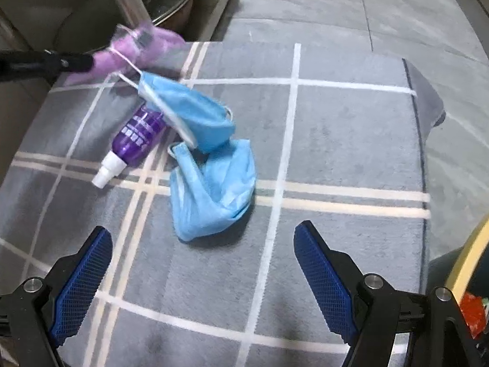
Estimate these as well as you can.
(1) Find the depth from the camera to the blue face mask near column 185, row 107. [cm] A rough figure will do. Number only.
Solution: 22
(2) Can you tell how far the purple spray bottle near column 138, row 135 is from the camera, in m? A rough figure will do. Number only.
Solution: 0.26
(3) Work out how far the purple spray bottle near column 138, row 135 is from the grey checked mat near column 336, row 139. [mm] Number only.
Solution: 188
